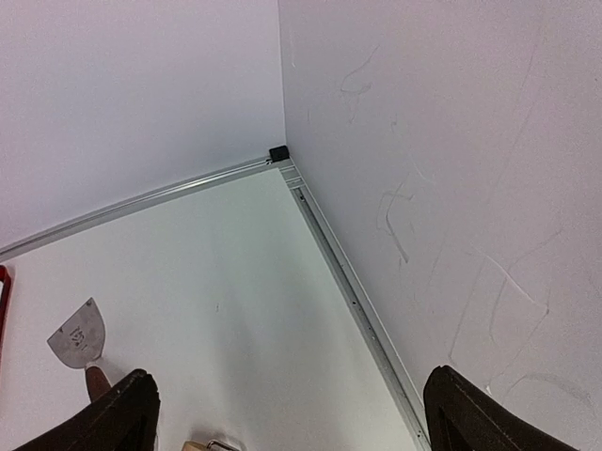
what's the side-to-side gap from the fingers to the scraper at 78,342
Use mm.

269 to the left

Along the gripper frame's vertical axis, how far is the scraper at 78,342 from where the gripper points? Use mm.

186 down

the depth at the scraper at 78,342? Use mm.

323

